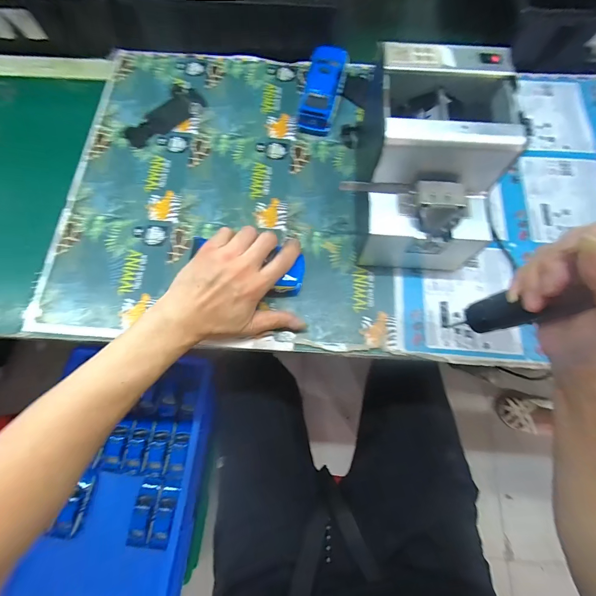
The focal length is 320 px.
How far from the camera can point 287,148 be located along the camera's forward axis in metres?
0.453

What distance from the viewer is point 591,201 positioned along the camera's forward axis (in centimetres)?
43.3

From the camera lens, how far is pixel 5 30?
0.478m

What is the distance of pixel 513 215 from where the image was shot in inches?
16.68

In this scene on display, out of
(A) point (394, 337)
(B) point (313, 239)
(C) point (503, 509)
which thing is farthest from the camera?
(C) point (503, 509)

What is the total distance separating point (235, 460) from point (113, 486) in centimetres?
47.3

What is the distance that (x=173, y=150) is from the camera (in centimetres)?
44.9

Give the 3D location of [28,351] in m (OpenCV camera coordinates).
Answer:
(-0.873, 0.174, 1.039)

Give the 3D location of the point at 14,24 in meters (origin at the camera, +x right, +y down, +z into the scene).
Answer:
(-0.417, -0.403, 0.471)

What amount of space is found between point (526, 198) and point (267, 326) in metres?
0.391

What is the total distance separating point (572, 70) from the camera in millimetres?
511

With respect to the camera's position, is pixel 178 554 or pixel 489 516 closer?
pixel 178 554

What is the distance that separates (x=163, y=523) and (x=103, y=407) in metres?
0.628

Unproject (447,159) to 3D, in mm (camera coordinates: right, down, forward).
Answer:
(146, -135, 312)

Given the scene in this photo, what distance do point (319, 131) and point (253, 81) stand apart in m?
0.143

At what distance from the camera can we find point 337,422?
1.006m

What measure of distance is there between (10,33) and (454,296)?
74.4cm

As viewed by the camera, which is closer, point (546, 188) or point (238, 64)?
point (546, 188)

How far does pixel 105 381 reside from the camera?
267 millimetres

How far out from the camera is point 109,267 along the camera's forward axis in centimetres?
39.4

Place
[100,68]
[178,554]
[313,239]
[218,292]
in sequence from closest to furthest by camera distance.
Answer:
[218,292] → [313,239] → [100,68] → [178,554]

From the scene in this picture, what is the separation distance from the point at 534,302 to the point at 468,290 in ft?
0.487
